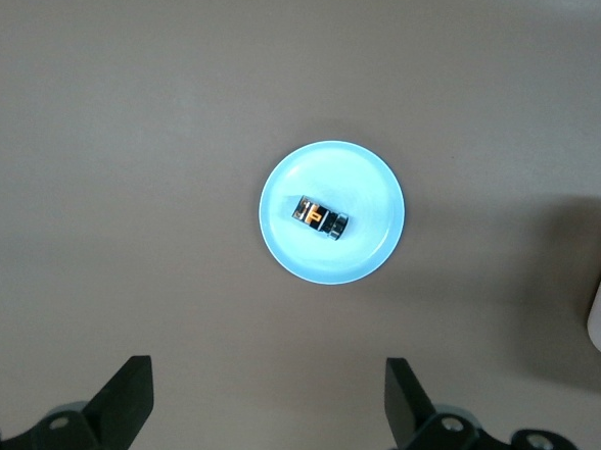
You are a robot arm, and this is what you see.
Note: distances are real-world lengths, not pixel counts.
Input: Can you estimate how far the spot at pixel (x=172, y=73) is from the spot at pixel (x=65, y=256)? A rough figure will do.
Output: About 298 millimetres
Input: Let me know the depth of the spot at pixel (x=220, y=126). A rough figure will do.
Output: About 521 millimetres
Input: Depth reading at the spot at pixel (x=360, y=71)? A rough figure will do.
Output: About 504 millimetres
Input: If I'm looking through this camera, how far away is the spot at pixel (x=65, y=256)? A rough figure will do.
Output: About 556 millimetres
